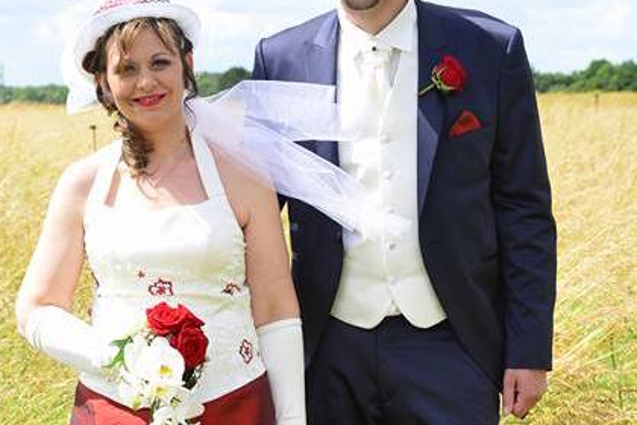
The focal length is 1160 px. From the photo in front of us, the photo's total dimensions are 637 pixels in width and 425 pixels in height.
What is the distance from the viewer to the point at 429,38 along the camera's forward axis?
2.87 m

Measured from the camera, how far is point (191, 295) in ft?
8.31

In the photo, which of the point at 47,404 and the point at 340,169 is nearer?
the point at 340,169

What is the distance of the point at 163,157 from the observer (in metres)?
2.65

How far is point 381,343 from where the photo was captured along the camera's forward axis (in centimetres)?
284

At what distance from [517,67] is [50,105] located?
597 inches

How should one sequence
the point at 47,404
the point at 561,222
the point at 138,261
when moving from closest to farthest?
the point at 138,261 → the point at 47,404 → the point at 561,222

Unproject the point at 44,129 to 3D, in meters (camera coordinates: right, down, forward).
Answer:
(-2.65, -0.80, 11.15)

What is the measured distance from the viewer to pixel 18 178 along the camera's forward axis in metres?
7.26

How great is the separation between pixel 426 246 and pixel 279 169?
1.31ft

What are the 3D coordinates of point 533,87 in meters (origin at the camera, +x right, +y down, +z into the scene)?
(0.52, -0.31, 2.84)

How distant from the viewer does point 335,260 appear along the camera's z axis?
2.81 meters

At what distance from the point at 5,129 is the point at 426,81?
8.16 meters

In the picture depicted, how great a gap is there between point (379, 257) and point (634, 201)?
505 cm

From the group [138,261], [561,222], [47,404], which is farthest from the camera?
[561,222]

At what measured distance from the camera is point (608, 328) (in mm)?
4883

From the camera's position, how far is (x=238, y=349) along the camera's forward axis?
256 cm

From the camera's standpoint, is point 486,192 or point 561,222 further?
point 561,222

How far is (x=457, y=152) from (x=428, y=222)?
184mm

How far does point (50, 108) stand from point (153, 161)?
1392 cm

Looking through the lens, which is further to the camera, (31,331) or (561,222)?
(561,222)

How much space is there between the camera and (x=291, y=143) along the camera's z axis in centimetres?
279

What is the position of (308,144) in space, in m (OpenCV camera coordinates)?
(-0.02, -0.17, 2.83)
